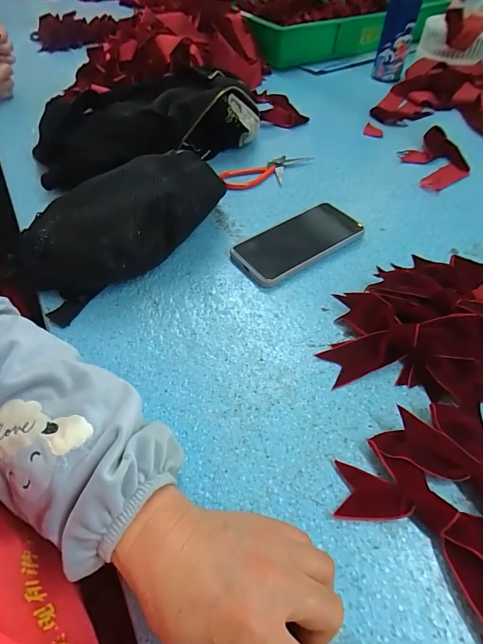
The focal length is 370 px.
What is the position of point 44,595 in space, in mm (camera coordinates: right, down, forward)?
(-133, 184, 249)

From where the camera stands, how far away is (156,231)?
388 mm

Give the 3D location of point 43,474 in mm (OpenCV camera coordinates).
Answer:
(-119, 92, 224)

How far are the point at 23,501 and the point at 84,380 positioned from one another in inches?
3.25

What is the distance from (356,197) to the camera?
527mm

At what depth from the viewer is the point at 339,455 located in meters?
0.30

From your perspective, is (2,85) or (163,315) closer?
(163,315)

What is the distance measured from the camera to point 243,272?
43.2cm

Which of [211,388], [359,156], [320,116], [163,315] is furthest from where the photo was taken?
[320,116]

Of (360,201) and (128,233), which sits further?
(360,201)

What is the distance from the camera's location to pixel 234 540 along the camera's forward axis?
0.21 meters

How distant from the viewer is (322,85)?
80.6cm

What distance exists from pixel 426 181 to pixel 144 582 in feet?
1.93

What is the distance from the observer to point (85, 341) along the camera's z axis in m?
0.37

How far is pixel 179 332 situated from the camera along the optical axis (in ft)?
1.26

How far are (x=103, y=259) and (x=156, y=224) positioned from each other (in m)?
0.07

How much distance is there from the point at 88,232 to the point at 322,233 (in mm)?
266

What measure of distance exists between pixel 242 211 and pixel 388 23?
0.53m

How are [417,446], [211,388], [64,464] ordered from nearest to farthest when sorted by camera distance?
[64,464] < [417,446] < [211,388]

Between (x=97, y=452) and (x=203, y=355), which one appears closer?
(x=97, y=452)

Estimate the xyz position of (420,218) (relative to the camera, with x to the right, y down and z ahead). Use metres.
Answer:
(0.239, -0.137, 0.493)

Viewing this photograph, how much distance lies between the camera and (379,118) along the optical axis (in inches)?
26.49

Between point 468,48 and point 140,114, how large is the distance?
0.70 metres
